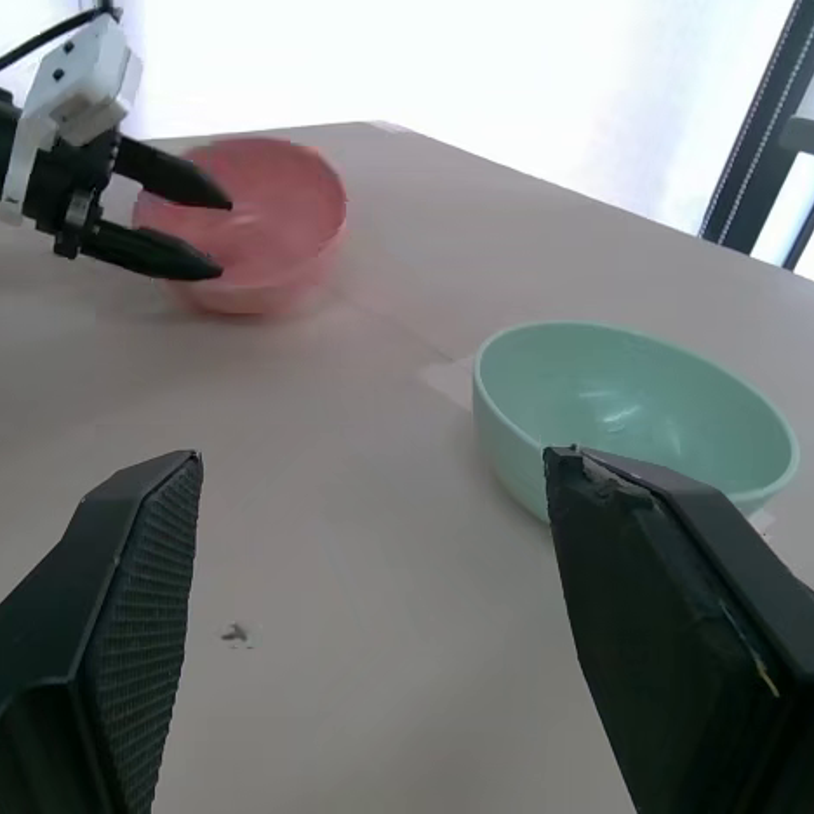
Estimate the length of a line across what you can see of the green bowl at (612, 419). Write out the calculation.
Real size ≈ 13.3 cm
Edge pixels: (476, 424), (780, 413)
Apparent size = √((780 − 476)² + (424 − 413)²) = 304 px
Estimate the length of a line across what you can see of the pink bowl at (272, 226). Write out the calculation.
Real size ≈ 12.2 cm
Edge pixels: (150, 226), (341, 226)
Apparent size = 341 − 150 = 191 px
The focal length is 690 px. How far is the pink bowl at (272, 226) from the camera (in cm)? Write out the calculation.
Depth = focal length × real size ÷ apparent size = 690 × 12.2 ÷ 191 = 44.1 cm
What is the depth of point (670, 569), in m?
0.066
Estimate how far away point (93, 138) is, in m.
0.327
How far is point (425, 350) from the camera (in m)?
0.408
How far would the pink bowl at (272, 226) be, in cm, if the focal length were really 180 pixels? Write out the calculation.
Depth = focal length × real size ÷ apparent size = 180 × 12.2 ÷ 191 = 11.5 cm
